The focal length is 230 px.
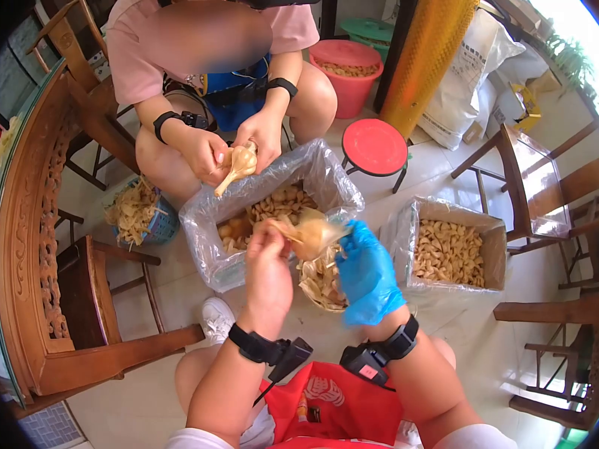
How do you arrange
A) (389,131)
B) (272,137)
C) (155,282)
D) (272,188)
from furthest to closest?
(155,282)
(389,131)
(272,188)
(272,137)

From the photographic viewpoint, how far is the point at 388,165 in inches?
26.51

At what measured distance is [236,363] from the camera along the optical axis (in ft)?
0.78

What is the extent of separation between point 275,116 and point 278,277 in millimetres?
260

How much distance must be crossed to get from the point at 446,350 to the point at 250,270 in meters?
0.36

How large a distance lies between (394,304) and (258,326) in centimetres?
16.3

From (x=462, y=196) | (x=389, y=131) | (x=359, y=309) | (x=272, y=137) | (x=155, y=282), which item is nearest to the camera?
(x=359, y=309)

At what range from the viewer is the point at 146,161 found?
423 millimetres

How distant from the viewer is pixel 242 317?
0.871ft

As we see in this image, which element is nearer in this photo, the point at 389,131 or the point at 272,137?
the point at 272,137

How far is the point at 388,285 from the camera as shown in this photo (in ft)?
0.81

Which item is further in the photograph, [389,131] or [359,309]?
[389,131]

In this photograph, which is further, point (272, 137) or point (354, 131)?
point (354, 131)

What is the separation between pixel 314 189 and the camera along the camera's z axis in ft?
2.21

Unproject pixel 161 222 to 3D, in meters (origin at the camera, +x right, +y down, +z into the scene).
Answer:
(-0.495, -0.006, 0.718)

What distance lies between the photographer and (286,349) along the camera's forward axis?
265 mm

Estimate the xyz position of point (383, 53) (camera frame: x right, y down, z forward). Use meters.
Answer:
(0.373, -0.773, 0.770)

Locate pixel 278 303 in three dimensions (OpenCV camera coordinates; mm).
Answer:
(-26, 98, 272)

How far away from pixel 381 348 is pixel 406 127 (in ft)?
2.71

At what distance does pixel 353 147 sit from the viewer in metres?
0.69

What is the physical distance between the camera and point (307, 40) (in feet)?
1.21

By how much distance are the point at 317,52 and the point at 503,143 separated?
2.594 feet

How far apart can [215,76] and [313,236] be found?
0.44m
